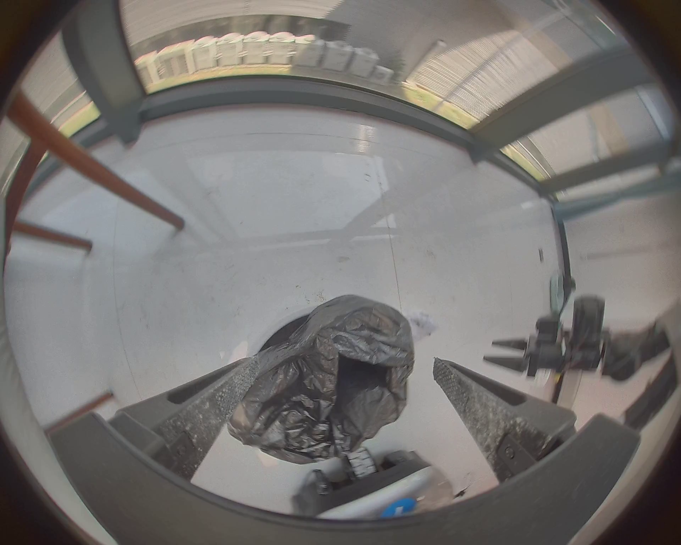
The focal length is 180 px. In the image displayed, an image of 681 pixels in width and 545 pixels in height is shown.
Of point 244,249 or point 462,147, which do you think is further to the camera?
point 462,147

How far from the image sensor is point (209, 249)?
0.382 meters

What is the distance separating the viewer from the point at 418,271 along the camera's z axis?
0.573 meters

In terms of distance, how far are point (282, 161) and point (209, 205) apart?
0.230 m

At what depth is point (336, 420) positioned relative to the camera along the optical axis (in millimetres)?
229

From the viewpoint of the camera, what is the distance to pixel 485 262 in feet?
2.347

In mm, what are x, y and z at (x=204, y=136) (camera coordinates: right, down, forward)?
(-394, -393, 379)

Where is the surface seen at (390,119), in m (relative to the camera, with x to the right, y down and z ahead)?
(0.196, -0.599, 0.579)

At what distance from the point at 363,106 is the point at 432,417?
3.926 ft

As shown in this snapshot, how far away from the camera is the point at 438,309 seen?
59.3 cm

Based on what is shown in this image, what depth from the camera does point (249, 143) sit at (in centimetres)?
42.4

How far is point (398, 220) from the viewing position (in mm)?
562

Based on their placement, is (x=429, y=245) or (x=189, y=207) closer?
(x=189, y=207)

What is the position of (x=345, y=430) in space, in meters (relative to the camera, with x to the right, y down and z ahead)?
(0.008, 0.232, 0.220)

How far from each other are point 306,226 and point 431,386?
687mm

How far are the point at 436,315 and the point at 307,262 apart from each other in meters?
0.469

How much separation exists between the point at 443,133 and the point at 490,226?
50.8 cm

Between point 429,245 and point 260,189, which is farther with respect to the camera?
point 429,245

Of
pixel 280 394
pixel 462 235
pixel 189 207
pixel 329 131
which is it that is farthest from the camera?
pixel 462 235

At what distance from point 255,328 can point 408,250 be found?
19.38 inches

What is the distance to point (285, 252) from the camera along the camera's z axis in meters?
0.444

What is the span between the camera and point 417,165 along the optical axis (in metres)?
0.617

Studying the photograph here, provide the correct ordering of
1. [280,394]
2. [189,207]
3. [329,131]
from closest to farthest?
[280,394] → [189,207] → [329,131]
